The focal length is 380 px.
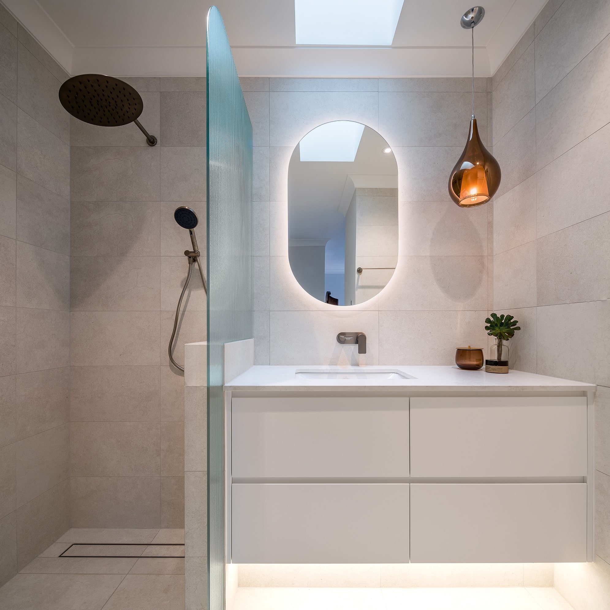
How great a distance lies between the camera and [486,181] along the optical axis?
1607mm

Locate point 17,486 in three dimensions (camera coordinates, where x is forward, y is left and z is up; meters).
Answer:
(1.56, 1.17, -0.74)

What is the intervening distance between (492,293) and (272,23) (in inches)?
64.3

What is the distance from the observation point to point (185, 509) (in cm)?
125

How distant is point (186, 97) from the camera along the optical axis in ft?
6.35

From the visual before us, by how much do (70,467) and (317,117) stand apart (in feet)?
7.03

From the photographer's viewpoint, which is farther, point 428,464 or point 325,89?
point 325,89

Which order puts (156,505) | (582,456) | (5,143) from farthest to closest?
(156,505) → (5,143) → (582,456)

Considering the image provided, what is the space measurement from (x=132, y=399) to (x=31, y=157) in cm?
119

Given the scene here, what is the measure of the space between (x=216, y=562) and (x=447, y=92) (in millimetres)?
2218

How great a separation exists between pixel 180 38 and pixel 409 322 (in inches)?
69.7

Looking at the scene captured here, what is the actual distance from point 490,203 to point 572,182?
0.56 m

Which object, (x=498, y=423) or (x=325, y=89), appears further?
(x=325, y=89)

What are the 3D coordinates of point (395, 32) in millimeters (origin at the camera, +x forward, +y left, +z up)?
(1796, -427, 1280)

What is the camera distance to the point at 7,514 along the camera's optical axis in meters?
1.51

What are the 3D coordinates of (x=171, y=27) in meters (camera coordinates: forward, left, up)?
(1.78, 0.62, 1.29)

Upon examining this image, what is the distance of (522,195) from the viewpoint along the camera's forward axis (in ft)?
5.45

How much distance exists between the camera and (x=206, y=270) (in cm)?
194

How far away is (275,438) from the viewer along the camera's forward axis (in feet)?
4.19

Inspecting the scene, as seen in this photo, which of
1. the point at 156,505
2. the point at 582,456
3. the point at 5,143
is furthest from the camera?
the point at 156,505

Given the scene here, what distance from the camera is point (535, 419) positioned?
1275 mm

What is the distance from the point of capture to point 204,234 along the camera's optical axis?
1.91m

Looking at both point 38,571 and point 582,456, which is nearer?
point 582,456
